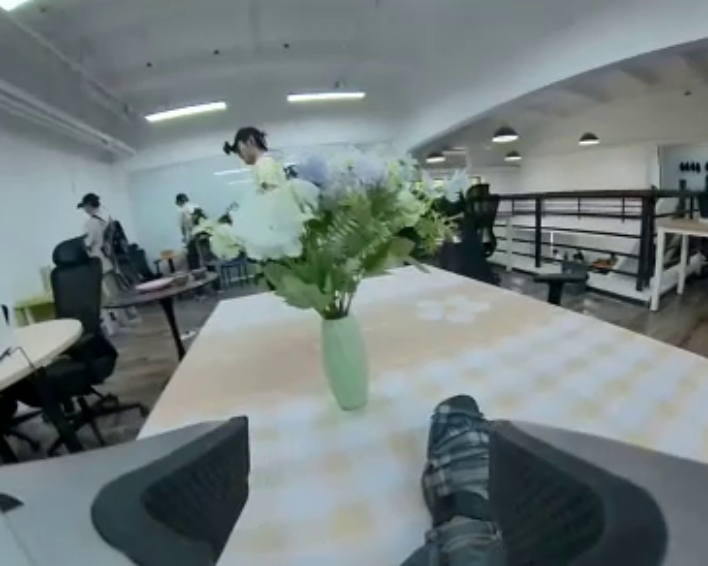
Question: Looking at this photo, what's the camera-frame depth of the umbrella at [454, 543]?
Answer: 0.14 metres

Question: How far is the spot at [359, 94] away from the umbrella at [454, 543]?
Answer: 6.12 metres

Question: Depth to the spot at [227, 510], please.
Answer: 0.07 metres

